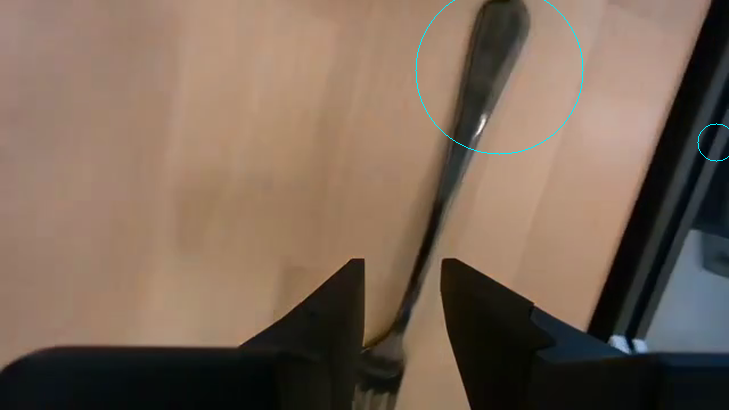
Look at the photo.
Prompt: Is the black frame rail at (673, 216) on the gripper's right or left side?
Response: right

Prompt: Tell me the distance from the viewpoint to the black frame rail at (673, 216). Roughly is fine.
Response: approx. 173 mm

